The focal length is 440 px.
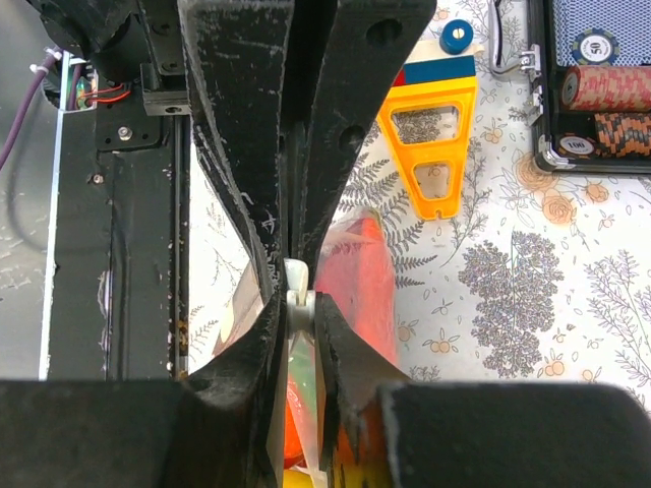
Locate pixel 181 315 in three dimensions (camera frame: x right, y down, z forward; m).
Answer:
(-0.136, 0.068, 0.408)

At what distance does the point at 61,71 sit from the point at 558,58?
0.52 meters

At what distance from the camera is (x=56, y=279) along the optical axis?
41.6 cm

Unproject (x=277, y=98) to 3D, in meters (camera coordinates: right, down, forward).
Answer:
(-0.012, -0.034, 0.104)

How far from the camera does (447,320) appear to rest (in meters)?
0.40

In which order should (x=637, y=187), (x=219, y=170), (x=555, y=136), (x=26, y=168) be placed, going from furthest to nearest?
(x=26, y=168)
(x=637, y=187)
(x=555, y=136)
(x=219, y=170)

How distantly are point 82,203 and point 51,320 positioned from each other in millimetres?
119

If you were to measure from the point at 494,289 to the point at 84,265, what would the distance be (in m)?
0.39

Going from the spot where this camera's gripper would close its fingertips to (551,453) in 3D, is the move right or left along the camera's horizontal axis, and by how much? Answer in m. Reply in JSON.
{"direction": "right", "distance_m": 0.024}

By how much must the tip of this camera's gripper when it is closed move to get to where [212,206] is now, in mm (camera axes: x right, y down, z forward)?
(-104, -57, 281)

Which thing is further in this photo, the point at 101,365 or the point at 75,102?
the point at 75,102

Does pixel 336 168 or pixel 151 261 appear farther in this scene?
pixel 151 261

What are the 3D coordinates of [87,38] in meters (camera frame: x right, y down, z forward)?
(-0.209, -0.181, 0.375)

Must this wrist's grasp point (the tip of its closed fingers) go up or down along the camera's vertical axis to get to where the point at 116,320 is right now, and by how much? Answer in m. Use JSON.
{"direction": "down", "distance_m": 0.053}

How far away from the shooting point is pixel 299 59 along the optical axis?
0.358 feet

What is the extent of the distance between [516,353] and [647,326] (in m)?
0.11

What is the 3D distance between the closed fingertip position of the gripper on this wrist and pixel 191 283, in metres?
0.29

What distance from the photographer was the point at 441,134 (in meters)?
0.43

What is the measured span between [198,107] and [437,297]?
311mm

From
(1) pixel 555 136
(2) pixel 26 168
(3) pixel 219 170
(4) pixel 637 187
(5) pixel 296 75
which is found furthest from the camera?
(2) pixel 26 168

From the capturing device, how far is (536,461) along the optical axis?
3.1 cm

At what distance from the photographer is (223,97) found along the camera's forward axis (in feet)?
0.33

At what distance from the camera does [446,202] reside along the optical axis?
1.333ft

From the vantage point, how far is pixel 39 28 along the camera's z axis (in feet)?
1.60

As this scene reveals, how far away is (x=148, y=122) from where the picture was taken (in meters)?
0.45

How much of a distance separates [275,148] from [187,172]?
0.35 m

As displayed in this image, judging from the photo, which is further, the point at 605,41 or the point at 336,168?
the point at 605,41
